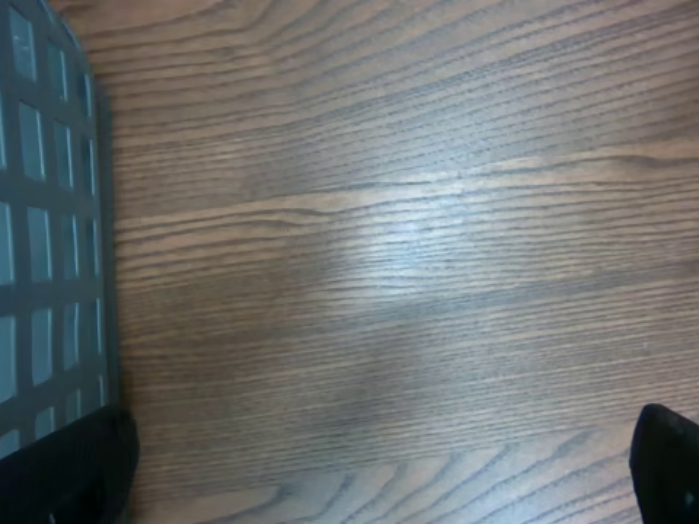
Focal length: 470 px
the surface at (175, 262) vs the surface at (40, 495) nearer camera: the surface at (40, 495)
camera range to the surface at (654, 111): 267 mm
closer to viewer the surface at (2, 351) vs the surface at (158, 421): the surface at (2, 351)
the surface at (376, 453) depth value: 269 mm
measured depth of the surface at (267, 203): 268 mm
